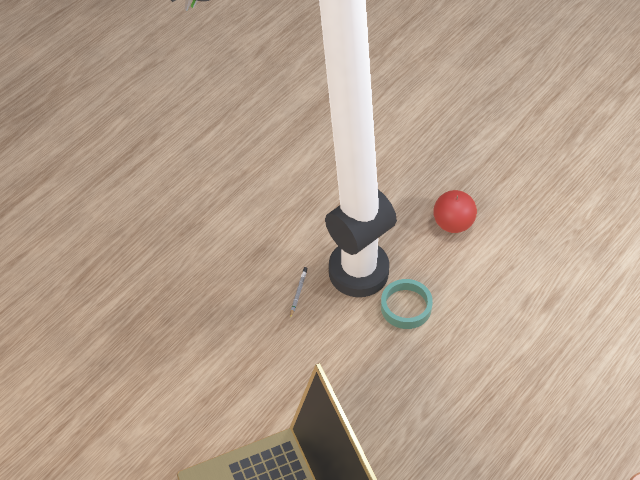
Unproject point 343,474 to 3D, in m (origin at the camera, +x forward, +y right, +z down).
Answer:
(1.723, 0.037, 0.364)

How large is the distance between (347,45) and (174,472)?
76.7 cm

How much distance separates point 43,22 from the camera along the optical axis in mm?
2493

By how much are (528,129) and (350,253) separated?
1.878 ft

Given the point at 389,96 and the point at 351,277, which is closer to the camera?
the point at 351,277

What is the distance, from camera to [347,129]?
5.727ft

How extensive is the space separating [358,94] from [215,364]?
1.904 ft

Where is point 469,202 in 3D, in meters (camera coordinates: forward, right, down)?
(2.097, 0.283, -0.071)

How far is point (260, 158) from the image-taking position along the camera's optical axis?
7.400 ft

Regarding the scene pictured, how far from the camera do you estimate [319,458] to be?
1.796m

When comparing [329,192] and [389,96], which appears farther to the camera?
[389,96]

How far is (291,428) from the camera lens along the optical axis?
6.176 feet

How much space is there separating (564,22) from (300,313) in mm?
963

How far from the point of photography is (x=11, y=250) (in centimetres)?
212.4

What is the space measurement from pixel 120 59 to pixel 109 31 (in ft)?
0.308

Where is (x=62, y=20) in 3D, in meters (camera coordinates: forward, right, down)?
(2.496, -0.580, -0.494)

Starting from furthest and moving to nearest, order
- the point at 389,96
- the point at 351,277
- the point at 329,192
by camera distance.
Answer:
the point at 389,96, the point at 329,192, the point at 351,277

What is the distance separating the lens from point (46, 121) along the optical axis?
2318 millimetres

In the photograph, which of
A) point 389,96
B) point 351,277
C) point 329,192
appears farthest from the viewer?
point 389,96

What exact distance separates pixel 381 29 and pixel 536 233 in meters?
0.631

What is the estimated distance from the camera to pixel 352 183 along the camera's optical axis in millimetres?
1838

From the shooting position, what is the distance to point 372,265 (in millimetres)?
2027

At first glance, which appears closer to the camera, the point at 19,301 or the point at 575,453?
the point at 575,453
